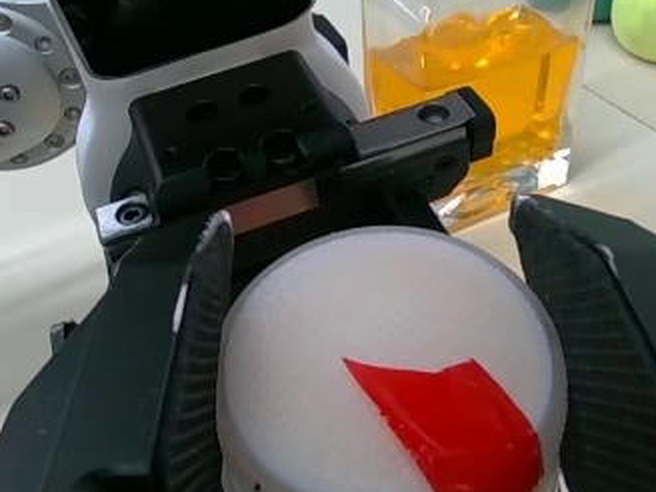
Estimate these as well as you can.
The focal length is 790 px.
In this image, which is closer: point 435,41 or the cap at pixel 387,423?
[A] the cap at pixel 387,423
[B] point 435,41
A
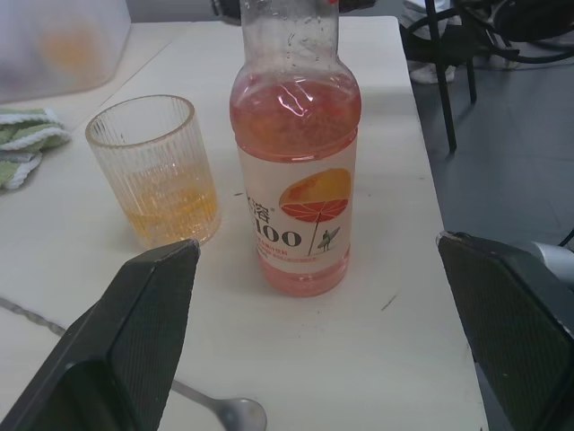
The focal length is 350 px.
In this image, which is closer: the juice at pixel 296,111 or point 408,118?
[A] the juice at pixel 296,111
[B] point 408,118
A
